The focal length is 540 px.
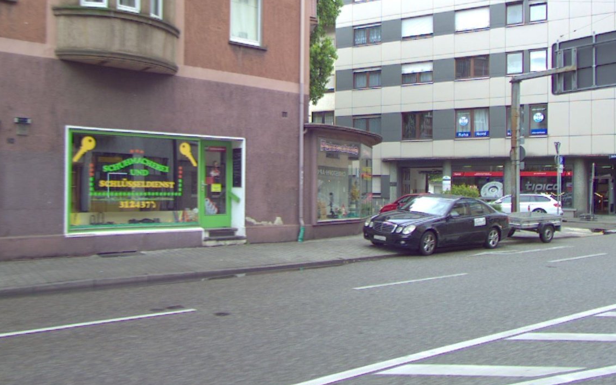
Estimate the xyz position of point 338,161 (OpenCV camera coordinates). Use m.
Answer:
(1.00, -1.01, 18.80)

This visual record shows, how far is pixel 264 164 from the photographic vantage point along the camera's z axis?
1440cm

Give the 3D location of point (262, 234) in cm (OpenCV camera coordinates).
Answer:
(-125, 106, 1427)

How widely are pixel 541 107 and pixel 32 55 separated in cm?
3206

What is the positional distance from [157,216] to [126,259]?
254 cm

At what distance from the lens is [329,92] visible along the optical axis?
43.4 m

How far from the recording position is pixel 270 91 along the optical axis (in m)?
14.4

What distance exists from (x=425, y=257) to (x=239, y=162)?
5.02 meters

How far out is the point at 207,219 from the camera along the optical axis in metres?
13.8

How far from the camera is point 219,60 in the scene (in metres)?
13.3

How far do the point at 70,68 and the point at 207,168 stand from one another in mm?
5240

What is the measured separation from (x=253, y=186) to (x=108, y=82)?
15.1 ft

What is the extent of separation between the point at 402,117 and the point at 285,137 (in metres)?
28.4

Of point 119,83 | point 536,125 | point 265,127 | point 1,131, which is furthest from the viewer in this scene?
point 536,125

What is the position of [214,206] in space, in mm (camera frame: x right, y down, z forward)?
(-2520, 362, 14331)

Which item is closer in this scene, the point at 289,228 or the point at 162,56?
the point at 162,56

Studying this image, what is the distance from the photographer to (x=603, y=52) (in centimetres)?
1933

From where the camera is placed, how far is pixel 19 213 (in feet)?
33.6

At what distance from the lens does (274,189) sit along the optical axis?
14.6 meters

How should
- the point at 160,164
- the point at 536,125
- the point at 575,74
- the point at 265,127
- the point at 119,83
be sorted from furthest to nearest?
the point at 536,125
the point at 575,74
the point at 265,127
the point at 160,164
the point at 119,83

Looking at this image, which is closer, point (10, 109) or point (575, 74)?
point (10, 109)

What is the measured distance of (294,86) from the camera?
15.0m

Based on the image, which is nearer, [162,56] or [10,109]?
[10,109]
